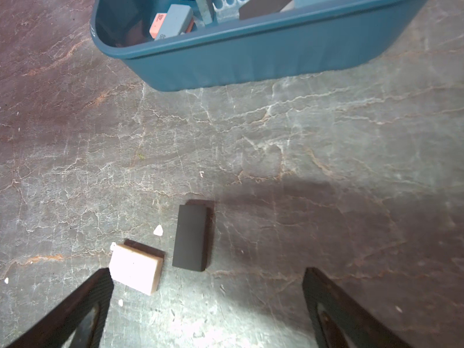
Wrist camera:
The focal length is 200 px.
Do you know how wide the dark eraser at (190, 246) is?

Around 2.5 cm.

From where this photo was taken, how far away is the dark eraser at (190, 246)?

Around 14.9 cm.

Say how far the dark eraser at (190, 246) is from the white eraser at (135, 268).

Around 5.0 cm.

